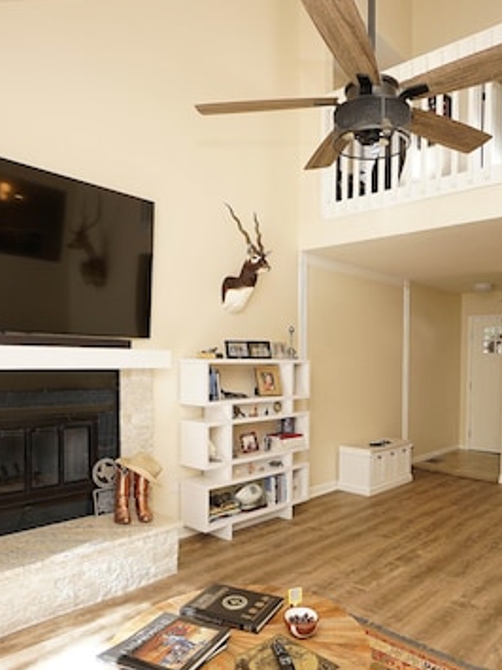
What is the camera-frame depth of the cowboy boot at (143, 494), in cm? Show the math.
Edge pixels: (141, 473), (144, 523)
True size across the line of sight ≈ 32.1 cm
Size in the image = √((144 - 141)² + (523 - 473)²) = 50 px
Focal length ≈ 500 px
Distance = focal length × true size / size in the image = 500 × 32.1 / 50 = 321.0 cm
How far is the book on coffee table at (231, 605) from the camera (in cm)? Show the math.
Edge pixels: (190, 599), (275, 615)
True size across the line of sight ≈ 32.4 cm
Size in the image = √((275 - 190)² + (615 - 599)²) = 86 px
Distance = focal length × true size / size in the image = 500 × 32.4 / 86 = 188.4 cm
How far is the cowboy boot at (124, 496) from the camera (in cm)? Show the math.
Edge pixels: (123, 467), (122, 524)
True size across the line of sight ≈ 35.8 cm
Size in the image = √((123 - 122)² + (524 - 467)²) = 57 px
Distance = focal length × true size / size in the image = 500 × 35.8 / 57 = 314.0 cm
